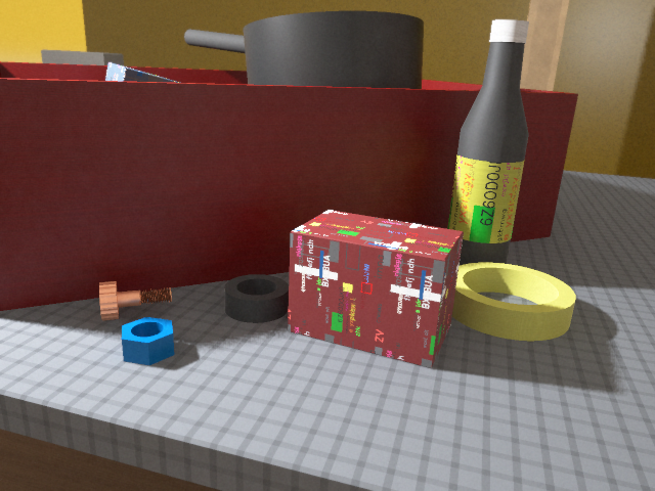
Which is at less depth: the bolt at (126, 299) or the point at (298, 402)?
It looks like the point at (298, 402) is nearer.
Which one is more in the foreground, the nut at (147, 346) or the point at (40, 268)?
Should be the nut at (147, 346).
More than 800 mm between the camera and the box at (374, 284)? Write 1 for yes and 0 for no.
0
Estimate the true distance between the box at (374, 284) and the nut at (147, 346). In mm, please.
Estimated: 152 mm.
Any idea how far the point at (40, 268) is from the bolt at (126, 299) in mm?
It comes to 74 mm.
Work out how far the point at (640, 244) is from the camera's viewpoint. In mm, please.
Its depth is about 637 mm.
